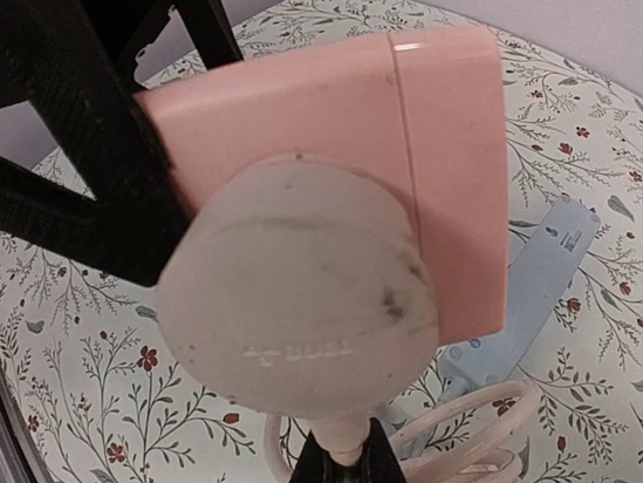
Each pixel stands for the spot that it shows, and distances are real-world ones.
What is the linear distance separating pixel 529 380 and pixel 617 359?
0.074 m

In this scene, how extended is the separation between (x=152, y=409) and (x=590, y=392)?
306mm

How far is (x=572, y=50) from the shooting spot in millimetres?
409

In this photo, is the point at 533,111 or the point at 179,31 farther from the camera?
the point at 179,31

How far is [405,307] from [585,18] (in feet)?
1.728

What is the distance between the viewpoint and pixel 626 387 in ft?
0.694

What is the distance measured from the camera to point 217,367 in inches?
2.11

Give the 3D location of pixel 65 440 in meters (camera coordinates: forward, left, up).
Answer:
(0.243, 0.202, -0.156)

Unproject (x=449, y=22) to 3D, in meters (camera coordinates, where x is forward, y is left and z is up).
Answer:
(0.483, -0.177, 0.306)

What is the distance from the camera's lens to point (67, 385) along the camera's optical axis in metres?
0.268

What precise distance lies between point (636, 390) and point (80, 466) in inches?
16.11

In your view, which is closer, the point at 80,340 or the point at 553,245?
the point at 553,245

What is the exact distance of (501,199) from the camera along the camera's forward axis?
6.1cm

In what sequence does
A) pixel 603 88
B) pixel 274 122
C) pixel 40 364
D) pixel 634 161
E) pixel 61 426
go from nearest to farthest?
1. pixel 274 122
2. pixel 61 426
3. pixel 40 364
4. pixel 634 161
5. pixel 603 88

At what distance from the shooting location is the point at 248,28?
0.534 meters

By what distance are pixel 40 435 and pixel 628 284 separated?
489 millimetres

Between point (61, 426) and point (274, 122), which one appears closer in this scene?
point (274, 122)

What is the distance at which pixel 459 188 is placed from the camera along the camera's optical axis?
0.061 m

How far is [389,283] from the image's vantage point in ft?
0.159

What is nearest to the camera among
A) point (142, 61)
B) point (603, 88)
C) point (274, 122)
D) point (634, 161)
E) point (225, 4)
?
point (274, 122)

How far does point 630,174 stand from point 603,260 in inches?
4.69

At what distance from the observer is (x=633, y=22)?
31.8 centimetres

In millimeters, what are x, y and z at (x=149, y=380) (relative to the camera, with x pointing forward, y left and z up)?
(266, 128, -103)
